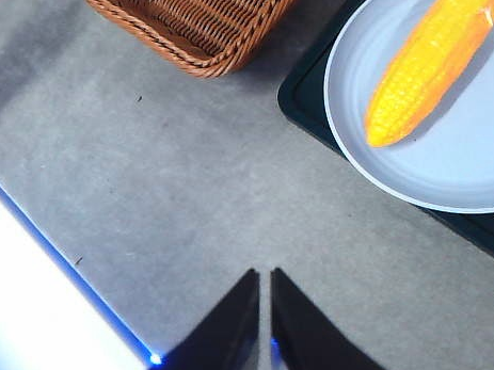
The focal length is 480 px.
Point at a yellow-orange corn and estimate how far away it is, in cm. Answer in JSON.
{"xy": [437, 51], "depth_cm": 32.8}
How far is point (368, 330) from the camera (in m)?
0.33
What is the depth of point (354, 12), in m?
0.41
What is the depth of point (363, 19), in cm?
38.2
